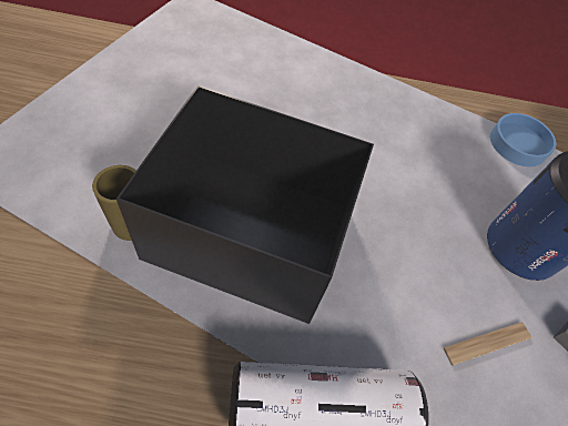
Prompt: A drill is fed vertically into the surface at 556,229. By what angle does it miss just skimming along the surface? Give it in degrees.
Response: 0

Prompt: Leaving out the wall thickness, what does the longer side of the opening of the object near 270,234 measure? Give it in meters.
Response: 0.16

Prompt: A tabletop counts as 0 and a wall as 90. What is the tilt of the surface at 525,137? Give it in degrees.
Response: 0

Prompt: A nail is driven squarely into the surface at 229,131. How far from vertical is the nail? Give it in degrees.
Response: 90

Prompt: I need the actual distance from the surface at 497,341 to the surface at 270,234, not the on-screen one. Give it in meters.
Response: 0.22

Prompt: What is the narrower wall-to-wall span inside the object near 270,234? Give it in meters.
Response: 0.13

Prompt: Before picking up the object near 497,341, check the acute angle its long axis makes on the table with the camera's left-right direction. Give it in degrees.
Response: 18

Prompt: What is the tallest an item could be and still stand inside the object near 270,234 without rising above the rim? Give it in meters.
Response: 0.09

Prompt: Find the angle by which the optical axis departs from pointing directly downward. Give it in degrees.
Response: 34

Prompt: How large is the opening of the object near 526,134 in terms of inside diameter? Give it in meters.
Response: 0.06

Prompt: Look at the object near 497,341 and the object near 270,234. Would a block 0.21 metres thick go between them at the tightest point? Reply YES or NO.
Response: NO.

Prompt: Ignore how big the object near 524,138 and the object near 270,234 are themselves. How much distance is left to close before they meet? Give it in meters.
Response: 0.21

